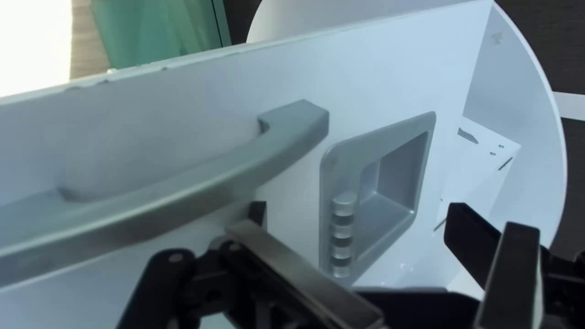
pixel <477, 243> compared to pixel <567, 139>, nearer: pixel <477, 243>
pixel <348, 291>-pixel <123, 39> closer to camera: pixel <348, 291>
larger camera distance pixel <263, 296> or pixel <171, 39>: pixel <171, 39>
pixel <263, 296> ↔ pixel <477, 243> distance (centimetres): 9.5
depth reading for pixel <567, 43> (centimetres): 104.6
pixel <171, 39> / pixel <123, 39> distance (centimetres): 38.3
